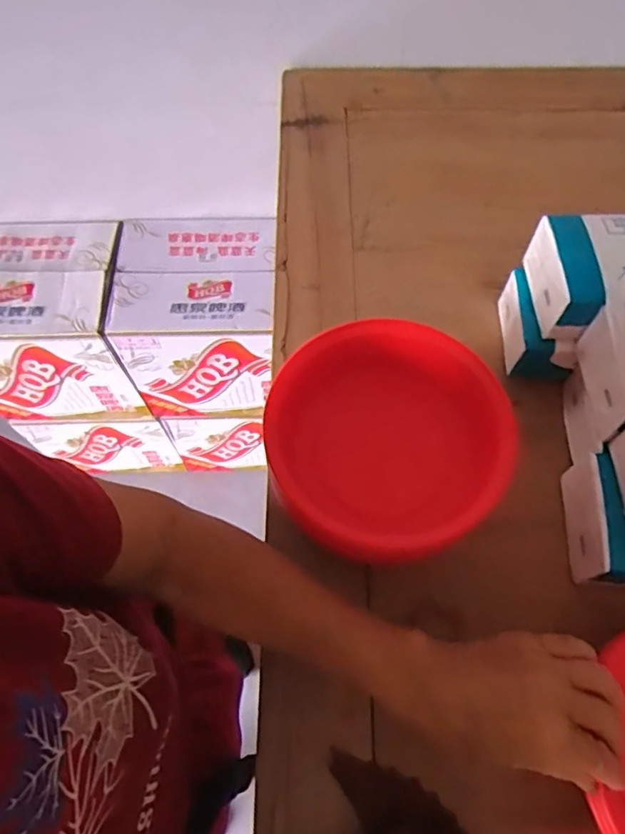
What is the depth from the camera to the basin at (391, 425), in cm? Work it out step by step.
Edge pixels: (262, 438), (519, 438)
True size across the line of sight ≈ 18.9 cm
Apparent size = 519 - 262 = 257 px
Focal length ≈ 560 px
Distance from the camera = focal length * true size / apparent size = 560 * 18.9 / 257 = 41.2 cm
